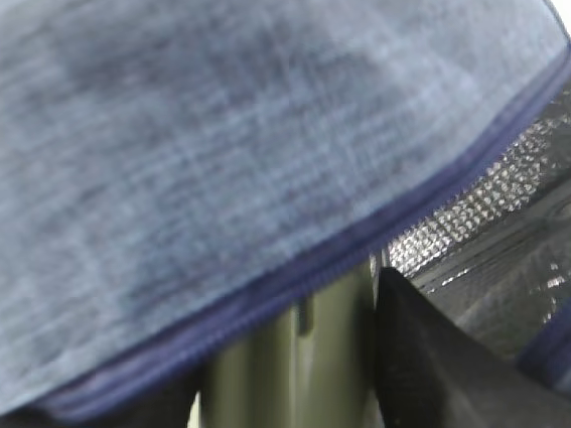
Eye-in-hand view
<question>Camera-wise, the box @ (x=290, y=377) or the surface at (x=119, y=338), which is closer?
A: the box @ (x=290, y=377)
B: the surface at (x=119, y=338)</question>
<answer>B: the surface at (x=119, y=338)</answer>
<question>Let me check the distance from the surface at (x=542, y=402) to the box @ (x=290, y=377).
A: 4.1cm
B: 11.6cm
C: 19.5cm
D: 6.9cm</question>
<answer>A: 4.1cm</answer>
<question>Please give distance of the surface at (x=326, y=367) from the surface at (x=449, y=396).
A: 4.8cm
B: 2.9cm</question>
<answer>B: 2.9cm</answer>
<question>Looking at this photo, what's the depth of the surface at (x=449, y=396)?
A: 14.1cm
B: 7.0cm
C: 1.7cm
D: 3.4cm</question>
<answer>B: 7.0cm</answer>
<question>please estimate depth for the surface at (x=300, y=423)
A: 13.1cm
B: 18.7cm
C: 6.4cm
D: 9.2cm</question>
<answer>D: 9.2cm</answer>
<question>What's the z-distance of the surface at (x=481, y=348) from the camera?
A: 5.7cm
B: 8.3cm</question>
<answer>B: 8.3cm</answer>
<question>How far is it from the surface at (x=481, y=348) over to the surface at (x=300, y=423)?
A: 2.4cm
B: 1.7cm
C: 5.0cm
D: 3.5cm</question>
<answer>D: 3.5cm</answer>
<question>How much more distant from the viewpoint is the surface at (x=326, y=367) than the surface at (x=542, y=402)?
A: 0.3cm
B: 1.3cm
C: 2.6cm
D: 0.6cm</question>
<answer>C: 2.6cm</answer>
